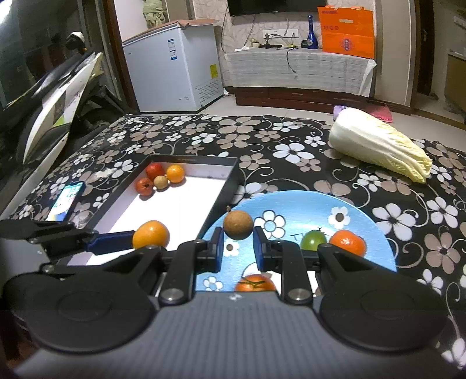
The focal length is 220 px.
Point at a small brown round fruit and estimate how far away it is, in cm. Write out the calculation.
Location: (238, 224)
Endpoints: (234, 239), (241, 211)
Size in pixels = sqrt((241 - 234)^2 + (239 - 211)^2) = 29 px
Actual size ≈ 2.0 cm
Depth = focal length * actual size / size in pixels = 220 * 2.0 / 29 = 15.2 cm
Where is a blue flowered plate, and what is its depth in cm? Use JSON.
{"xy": [285, 215], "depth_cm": 26.3}
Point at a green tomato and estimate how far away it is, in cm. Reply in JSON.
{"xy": [313, 238], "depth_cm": 20.8}
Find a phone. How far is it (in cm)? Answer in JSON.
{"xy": [68, 196], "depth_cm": 36.6}
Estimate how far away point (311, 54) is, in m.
1.35
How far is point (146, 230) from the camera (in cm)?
17.9
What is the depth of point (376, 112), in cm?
147.6
